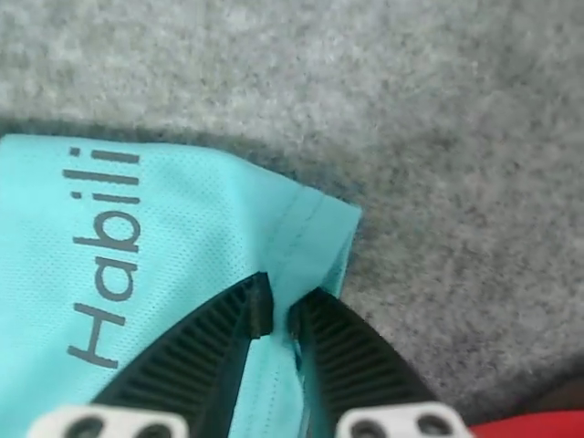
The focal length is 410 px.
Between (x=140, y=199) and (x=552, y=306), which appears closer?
(x=140, y=199)

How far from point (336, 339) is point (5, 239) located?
98 millimetres

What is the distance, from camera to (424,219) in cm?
12.4

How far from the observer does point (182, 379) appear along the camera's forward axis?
0.280 feet

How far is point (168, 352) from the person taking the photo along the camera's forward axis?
92 mm

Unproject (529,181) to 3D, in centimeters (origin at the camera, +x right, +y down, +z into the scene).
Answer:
(6.7, -1.1, 12.2)

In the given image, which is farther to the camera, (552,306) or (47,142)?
(552,306)

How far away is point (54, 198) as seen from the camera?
115 millimetres

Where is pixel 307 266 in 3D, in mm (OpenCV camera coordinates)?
(2, 14, 119)

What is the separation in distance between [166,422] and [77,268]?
0.226 feet

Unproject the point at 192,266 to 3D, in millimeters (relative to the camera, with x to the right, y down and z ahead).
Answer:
(-32, 14, 120)

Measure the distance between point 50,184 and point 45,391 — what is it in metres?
0.070

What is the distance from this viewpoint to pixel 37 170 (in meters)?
0.111

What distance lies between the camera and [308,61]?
0.360ft

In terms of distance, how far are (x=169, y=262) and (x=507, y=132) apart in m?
0.104

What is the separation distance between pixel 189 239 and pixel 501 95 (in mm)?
96

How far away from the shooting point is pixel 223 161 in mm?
111

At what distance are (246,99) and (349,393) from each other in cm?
7.8

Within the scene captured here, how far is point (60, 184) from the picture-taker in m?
0.113

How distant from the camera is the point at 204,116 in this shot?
114mm
